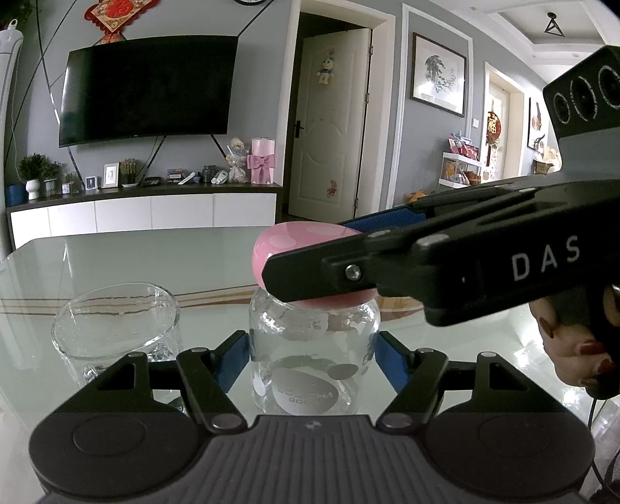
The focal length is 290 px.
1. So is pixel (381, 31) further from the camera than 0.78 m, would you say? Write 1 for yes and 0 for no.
1
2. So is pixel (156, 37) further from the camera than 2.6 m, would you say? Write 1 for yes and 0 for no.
0
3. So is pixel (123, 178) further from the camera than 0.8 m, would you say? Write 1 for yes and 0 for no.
1
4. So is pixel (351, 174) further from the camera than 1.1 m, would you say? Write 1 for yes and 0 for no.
1
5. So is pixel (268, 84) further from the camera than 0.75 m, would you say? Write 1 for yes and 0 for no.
1
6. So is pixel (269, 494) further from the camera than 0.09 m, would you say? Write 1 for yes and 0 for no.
0
